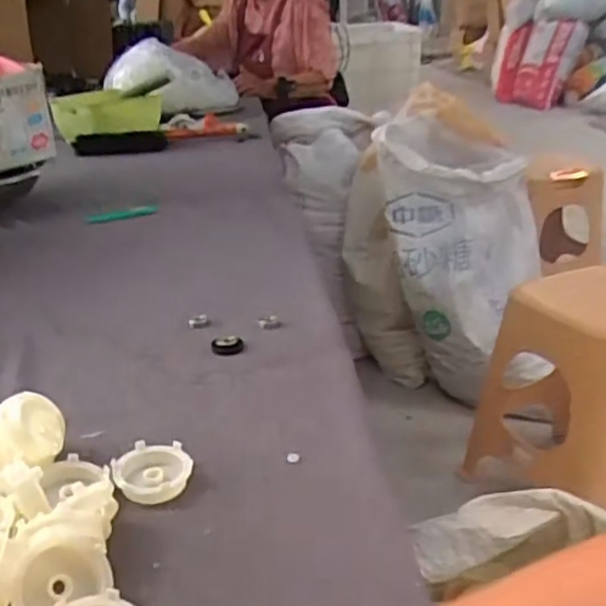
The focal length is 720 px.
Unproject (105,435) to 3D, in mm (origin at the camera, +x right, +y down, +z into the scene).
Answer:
(-166, 111, 588)

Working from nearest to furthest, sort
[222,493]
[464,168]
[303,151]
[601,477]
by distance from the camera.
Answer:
[222,493] → [601,477] → [464,168] → [303,151]

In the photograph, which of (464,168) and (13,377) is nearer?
(13,377)

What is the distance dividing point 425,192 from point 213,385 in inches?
57.76

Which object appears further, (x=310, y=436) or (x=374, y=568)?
(x=310, y=436)

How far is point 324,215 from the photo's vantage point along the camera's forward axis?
7.418 ft

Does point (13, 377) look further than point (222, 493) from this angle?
Yes

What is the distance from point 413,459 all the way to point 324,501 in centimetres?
132.8

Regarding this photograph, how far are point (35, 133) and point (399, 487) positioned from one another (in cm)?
107.6

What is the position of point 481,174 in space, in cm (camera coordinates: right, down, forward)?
(48.6, -35.1, 207.7)

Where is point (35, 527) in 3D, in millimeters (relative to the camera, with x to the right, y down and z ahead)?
(-159, 134, 409)

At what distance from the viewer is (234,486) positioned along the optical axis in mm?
534

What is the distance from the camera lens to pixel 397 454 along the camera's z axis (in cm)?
183.2

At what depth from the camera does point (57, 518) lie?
41.2cm

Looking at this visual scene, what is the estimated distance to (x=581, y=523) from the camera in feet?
2.008

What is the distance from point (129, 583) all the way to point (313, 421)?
231 mm

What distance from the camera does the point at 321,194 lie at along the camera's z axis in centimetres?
227.3

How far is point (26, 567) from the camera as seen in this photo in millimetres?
386

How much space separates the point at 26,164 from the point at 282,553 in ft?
3.256

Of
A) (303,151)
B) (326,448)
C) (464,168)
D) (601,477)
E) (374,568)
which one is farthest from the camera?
(303,151)

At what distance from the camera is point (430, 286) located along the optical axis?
199.1cm

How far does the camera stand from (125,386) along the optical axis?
0.658 meters

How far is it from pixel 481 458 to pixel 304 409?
117.3 cm
